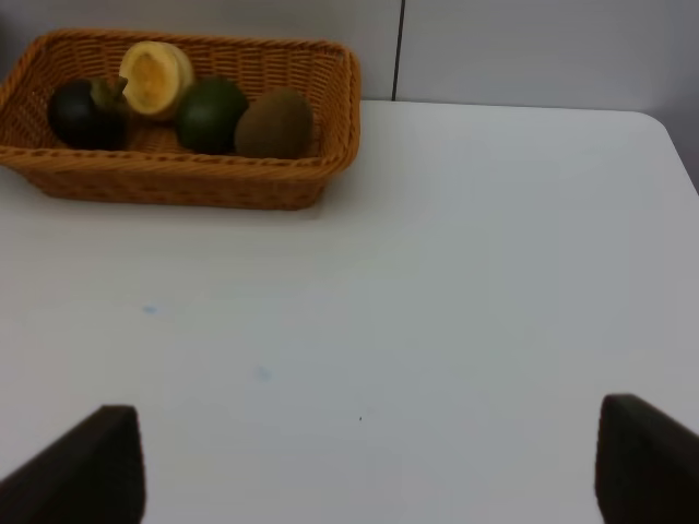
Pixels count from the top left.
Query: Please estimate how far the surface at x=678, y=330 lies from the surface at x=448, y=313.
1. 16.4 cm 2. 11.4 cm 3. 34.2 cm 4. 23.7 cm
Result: 1
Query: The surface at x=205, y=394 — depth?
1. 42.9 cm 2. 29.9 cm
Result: 1
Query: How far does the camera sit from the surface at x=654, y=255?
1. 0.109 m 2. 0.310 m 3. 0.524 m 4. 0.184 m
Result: 3
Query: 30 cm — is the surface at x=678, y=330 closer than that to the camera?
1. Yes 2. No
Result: 2
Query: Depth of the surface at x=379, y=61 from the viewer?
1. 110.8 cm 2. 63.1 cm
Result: 2
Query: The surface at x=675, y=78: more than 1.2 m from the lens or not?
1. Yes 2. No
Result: 2
